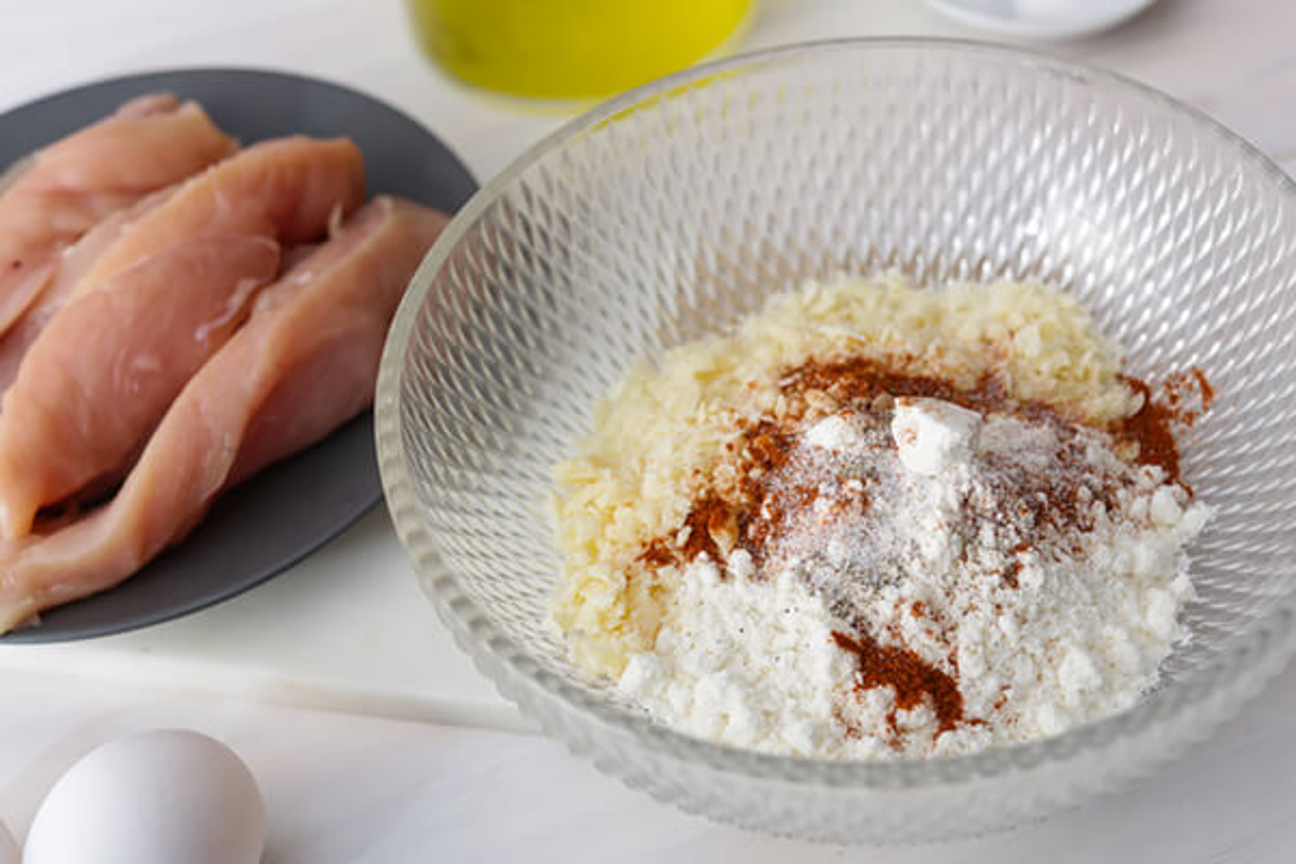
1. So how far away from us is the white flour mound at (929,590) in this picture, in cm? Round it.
42
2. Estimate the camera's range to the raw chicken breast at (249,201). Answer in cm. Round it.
55
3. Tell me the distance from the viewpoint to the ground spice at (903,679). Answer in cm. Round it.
41
